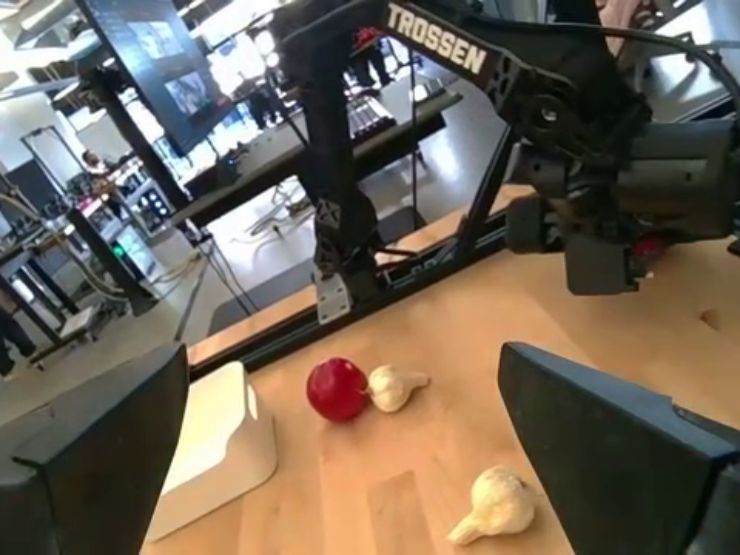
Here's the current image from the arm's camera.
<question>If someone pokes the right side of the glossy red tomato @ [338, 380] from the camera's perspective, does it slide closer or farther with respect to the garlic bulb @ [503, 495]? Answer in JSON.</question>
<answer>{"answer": "farther"}</answer>
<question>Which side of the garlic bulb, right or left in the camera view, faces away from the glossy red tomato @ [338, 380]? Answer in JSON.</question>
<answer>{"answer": "right"}</answer>
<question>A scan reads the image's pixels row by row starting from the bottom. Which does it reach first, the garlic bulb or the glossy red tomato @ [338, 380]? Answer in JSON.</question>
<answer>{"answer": "the garlic bulb"}</answer>
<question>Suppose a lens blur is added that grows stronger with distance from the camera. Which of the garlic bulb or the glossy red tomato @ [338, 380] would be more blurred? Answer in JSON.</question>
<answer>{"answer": "the glossy red tomato"}</answer>
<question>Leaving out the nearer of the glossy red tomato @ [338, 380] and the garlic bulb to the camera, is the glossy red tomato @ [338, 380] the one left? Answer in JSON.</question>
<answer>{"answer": "yes"}</answer>
